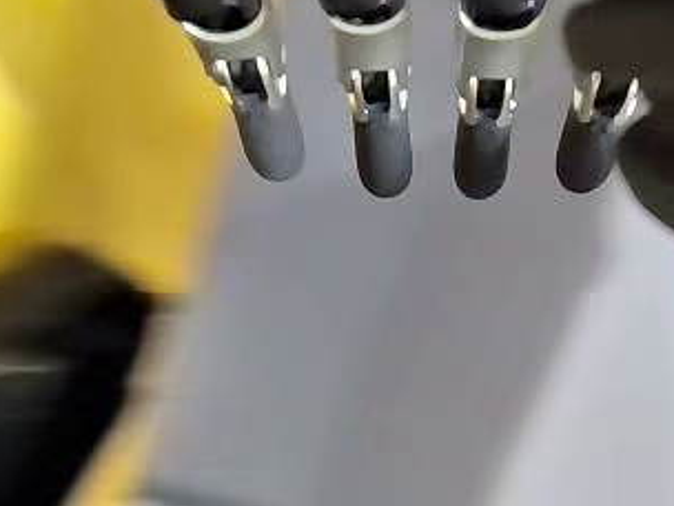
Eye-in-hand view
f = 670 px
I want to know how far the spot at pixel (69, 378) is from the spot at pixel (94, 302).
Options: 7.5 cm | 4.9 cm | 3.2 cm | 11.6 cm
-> 3.2 cm
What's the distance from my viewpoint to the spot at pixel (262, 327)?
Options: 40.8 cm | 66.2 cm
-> 66.2 cm
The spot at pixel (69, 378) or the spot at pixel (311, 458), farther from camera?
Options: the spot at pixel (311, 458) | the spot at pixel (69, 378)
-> the spot at pixel (311, 458)
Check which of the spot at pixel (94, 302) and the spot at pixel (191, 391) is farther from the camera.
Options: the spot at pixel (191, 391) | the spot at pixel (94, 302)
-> the spot at pixel (191, 391)
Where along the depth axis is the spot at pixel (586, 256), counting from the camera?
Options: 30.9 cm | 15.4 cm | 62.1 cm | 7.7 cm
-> 62.1 cm
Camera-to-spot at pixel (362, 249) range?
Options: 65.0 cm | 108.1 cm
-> 65.0 cm
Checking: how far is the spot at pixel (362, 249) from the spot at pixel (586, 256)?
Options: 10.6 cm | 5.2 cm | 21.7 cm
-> 21.7 cm
